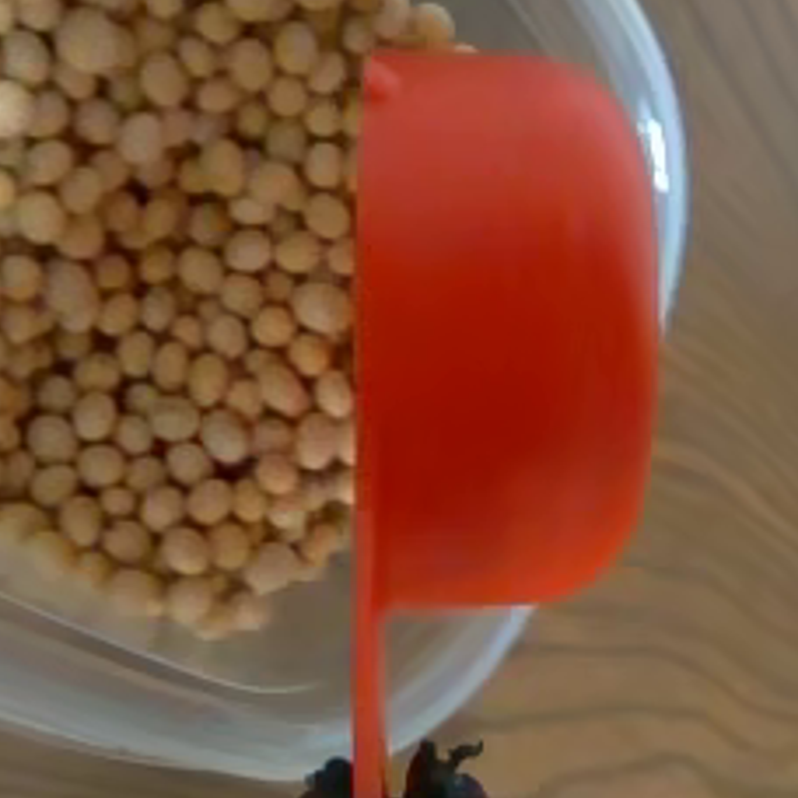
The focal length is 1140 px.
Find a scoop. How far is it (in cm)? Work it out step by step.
Pixel: (505, 225)
Edge pixels: (359, 449), (649, 451)
Apparent span = sqrt((649 - 359)**2 + (451 - 449)**2) = 290 px
Real span ~ 2.7 cm
Depth = focal length * real span / apparent span = 1140 * 2.7 / 290 = 10.6 cm
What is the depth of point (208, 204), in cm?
15.3
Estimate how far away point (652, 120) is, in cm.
16.1
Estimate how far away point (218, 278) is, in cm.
15.4
